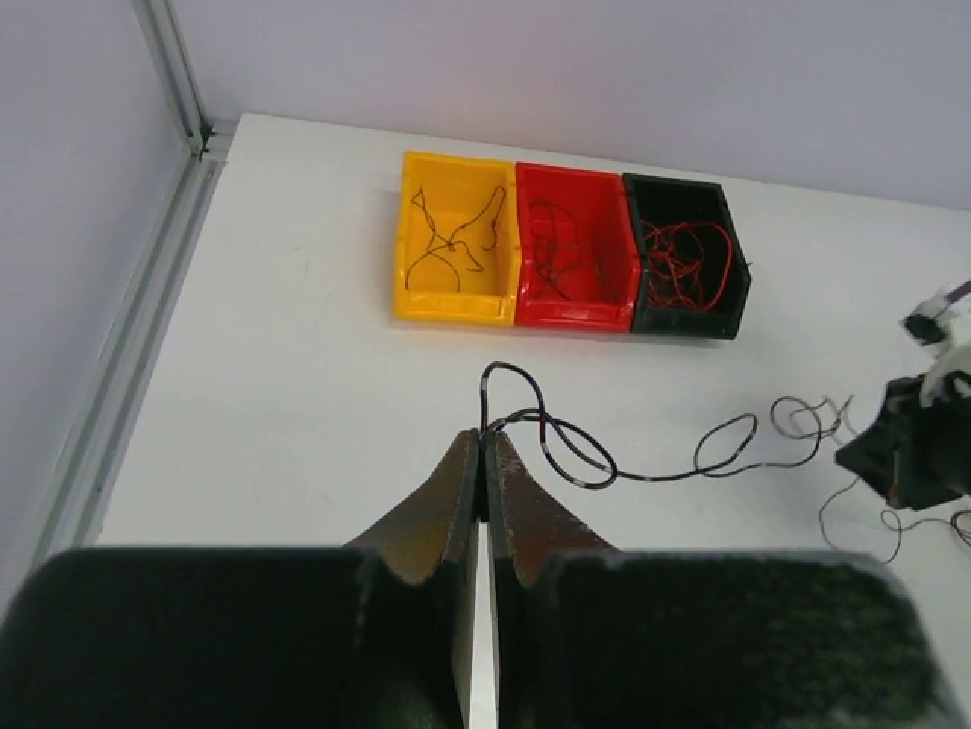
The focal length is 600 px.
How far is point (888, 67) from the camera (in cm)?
66.9
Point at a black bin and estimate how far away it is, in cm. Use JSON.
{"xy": [683, 216], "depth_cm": 68.9}
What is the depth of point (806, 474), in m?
0.59
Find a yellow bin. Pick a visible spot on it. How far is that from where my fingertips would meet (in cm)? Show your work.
Where the fingertips would meet: pixel (482, 442), depth ≈ 14.9 cm
Yellow bin: pixel (457, 249), depth ≈ 65.9 cm
Forward = object depth - fingertip depth = 65.9 - 14.9 = 51.0 cm
Right of the fingertips ≈ -3.4 cm
Down from the fingertips ≈ -15.4 cm
Total distance = √(forward² + right² + down²) = √(51.0² + (-3.4)² + (-15.4)²) = 53.4 cm
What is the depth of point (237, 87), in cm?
69.7
